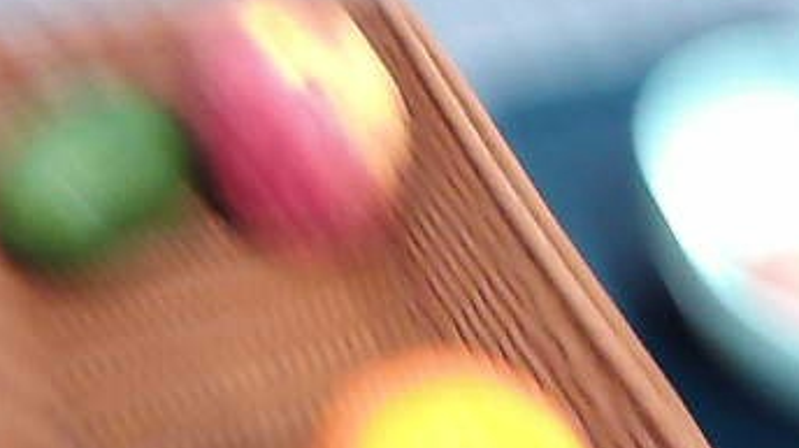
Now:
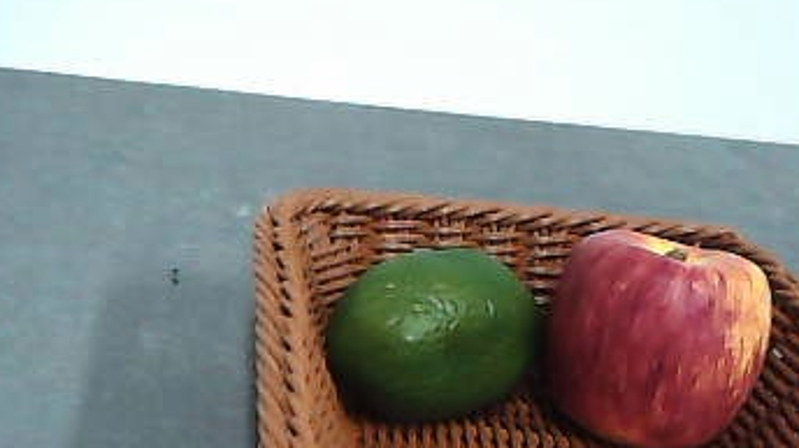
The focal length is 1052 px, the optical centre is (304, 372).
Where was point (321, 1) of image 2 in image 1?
out of view
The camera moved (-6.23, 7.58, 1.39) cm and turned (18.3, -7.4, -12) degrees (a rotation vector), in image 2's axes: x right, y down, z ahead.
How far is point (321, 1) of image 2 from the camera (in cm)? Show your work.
Same point in image 1: out of view, so can't triangulate
Depth by eye ≈ 68.8 cm
